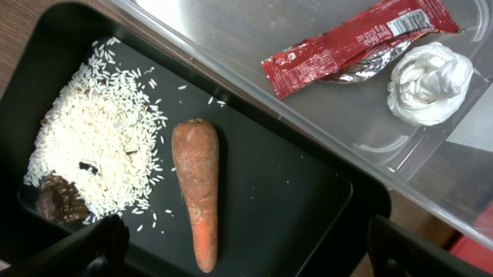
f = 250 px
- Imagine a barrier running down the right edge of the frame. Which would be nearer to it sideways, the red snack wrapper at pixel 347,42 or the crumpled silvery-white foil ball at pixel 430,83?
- The crumpled silvery-white foil ball
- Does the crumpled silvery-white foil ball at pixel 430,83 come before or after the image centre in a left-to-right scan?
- After
